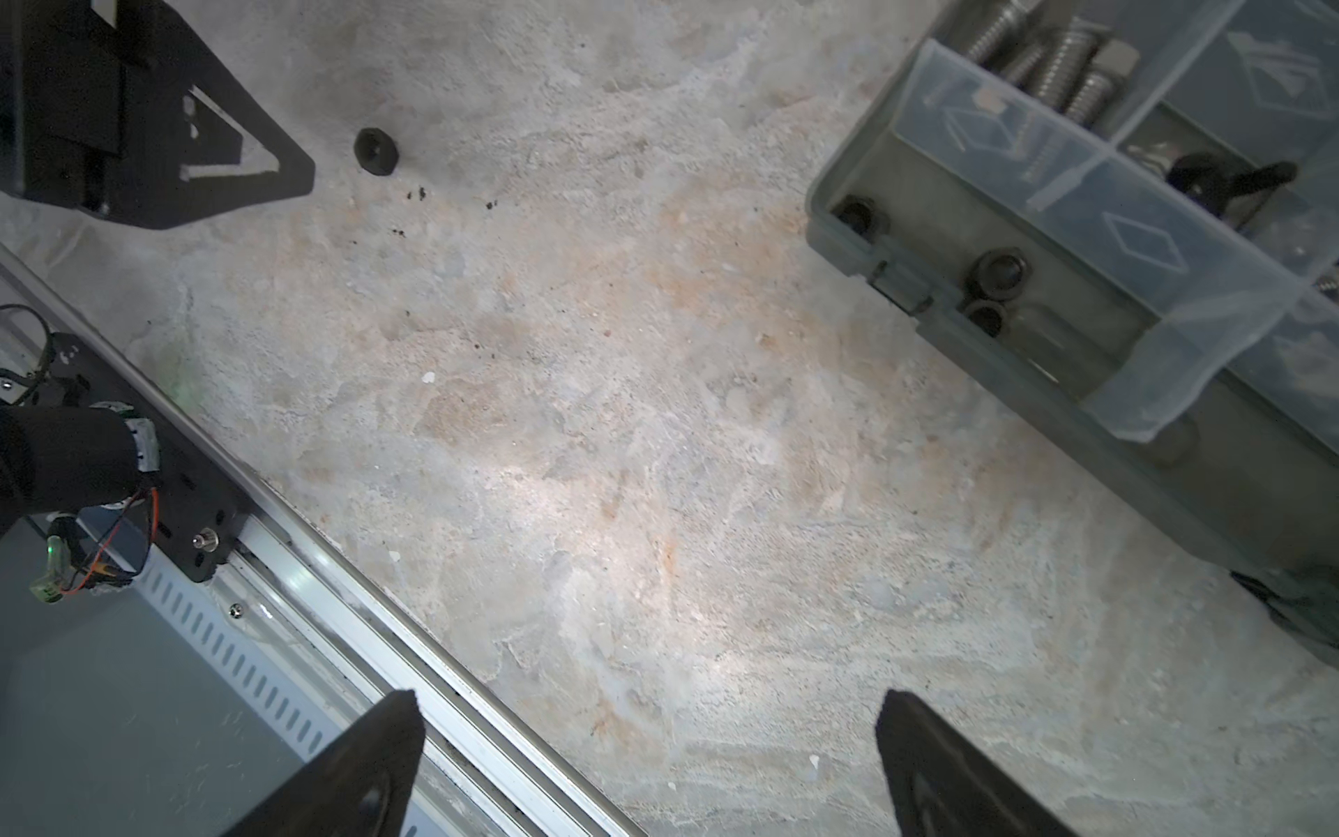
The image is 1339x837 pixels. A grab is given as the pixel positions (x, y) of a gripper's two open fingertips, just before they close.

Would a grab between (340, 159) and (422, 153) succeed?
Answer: Yes

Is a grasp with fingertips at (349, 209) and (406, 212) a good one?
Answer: No

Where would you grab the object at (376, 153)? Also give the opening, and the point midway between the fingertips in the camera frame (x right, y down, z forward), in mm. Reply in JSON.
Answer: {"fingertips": [[351, 158], [409, 153]], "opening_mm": 41, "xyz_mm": [-162, -168, 285]}

